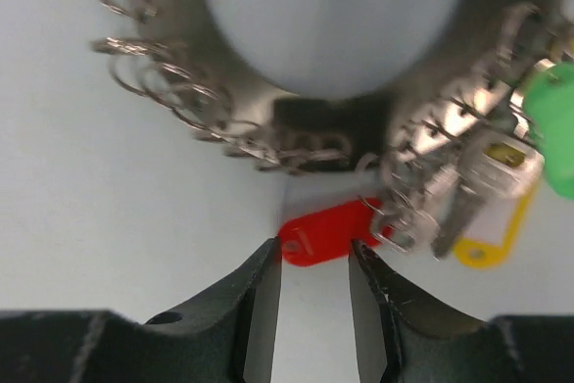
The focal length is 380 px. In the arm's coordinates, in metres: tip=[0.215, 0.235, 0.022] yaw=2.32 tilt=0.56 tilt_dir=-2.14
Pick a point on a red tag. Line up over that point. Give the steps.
Red tag: at (328, 236)
Spot straight below the gripper: (316, 241)
Gap right in the picture ≈ 0.005 m
Gap up in the picture ≈ 0.002 m
Picture right, in the arm's axes = (cos(yaw), sin(yaw)) = (cos(2.32), sin(2.32)) = (-0.681, 0.732)
Picture up, in the arm's axes = (-sin(yaw), cos(yaw)) = (-0.732, -0.681)
Move = gap right × picture right + gap up × picture up = 0.005 × (-0.681, 0.732) + 0.002 × (-0.732, -0.681) = (-0.005, 0.002) m
New position = tip + move = (0.215, 0.235) + (-0.005, 0.002) = (0.210, 0.237) m
Distance to move = √((-0.005)² + 0.002²) = 0.005 m
Lined up before moving (within 0.02 m)? 0.005 < 0.02, so yes
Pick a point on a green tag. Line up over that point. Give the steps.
Green tag: at (573, 133)
Spot straight below the gripper: (316, 241)
Gap right in the picture ≈ 0.088 m
Gap up in the picture ≈ 0.046 m
Picture right, in the arm's axes = (cos(yaw), sin(yaw)) = (cos(2.32), sin(2.32)) = (-0.681, 0.732)
Picture up, in the arm's axes = (-sin(yaw), cos(yaw)) = (-0.732, -0.681)
Move = gap right × picture right + gap up × picture up = 0.088 × (-0.681, 0.732) + 0.046 × (-0.732, -0.681) = (-0.094, 0.033) m
New position = tip + move = (0.215, 0.235) + (-0.094, 0.033) = (0.121, 0.268) m
Distance to move = √((-0.094)² + 0.033²) = 0.100 m
Lined up before moving (within 0.02 m)? 0.100 ≥ 0.02, so no
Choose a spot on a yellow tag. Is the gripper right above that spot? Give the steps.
Yellow tag: at (495, 246)
Spot straight below the gripper: (316, 241)
Gap right in the picture ≈ 0.070 m
Gap up in the picture ≈ -0.001 m
Picture right, in the arm's axes = (cos(yaw), sin(yaw)) = (cos(2.32), sin(2.32)) = (-0.681, 0.732)
Picture up, in the arm's axes = (-sin(yaw), cos(yaw)) = (-0.732, -0.681)
Move = gap right × picture right + gap up × picture up = 0.070 × (-0.681, 0.732) + (-0.001) × (-0.732, -0.681) = (-0.047, 0.052) m
New position = tip + move = (0.215, 0.235) + (-0.047, 0.052) = (0.168, 0.287) m
Distance to move = √((-0.047)² + 0.052²) = 0.070 m
Lined up (within 0.02 m)? 0.070 ≥ 0.02, so no
